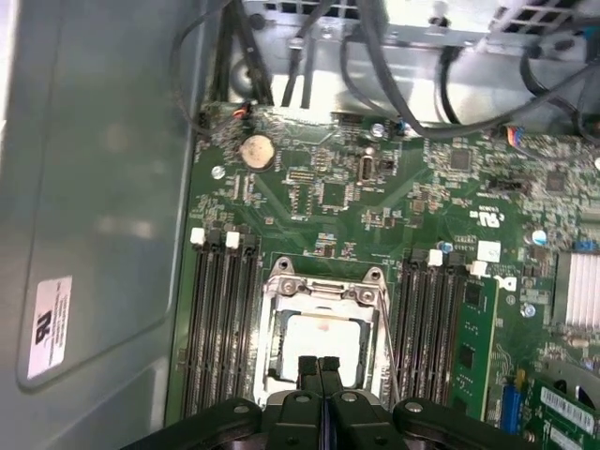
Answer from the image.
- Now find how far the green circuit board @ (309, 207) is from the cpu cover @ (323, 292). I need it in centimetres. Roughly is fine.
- About 5 cm apart.
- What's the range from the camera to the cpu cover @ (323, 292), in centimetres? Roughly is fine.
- 22 cm, roughly.
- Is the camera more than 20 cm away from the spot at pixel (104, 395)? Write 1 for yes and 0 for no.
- 0
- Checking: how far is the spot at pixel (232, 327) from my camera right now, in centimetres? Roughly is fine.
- Approximately 22 cm.
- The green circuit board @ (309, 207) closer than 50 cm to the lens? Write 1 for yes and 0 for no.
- 1
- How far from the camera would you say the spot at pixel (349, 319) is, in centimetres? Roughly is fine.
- Roughly 22 cm from the viewpoint.
